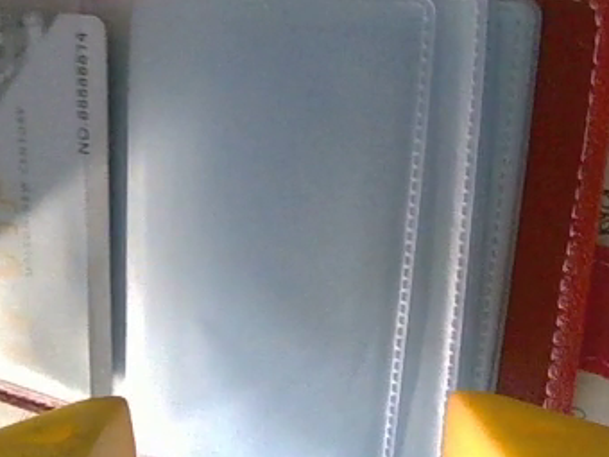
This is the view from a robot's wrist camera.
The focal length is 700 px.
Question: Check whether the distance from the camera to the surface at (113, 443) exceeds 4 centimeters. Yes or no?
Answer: yes

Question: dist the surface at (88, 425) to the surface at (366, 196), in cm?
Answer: 5.7 centimeters

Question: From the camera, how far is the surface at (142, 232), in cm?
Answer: 13.8 centimeters

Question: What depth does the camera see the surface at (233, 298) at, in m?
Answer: 0.132 meters

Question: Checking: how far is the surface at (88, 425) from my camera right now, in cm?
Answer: 8.2 centimeters

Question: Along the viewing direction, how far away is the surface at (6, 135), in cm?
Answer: 14.6 centimeters

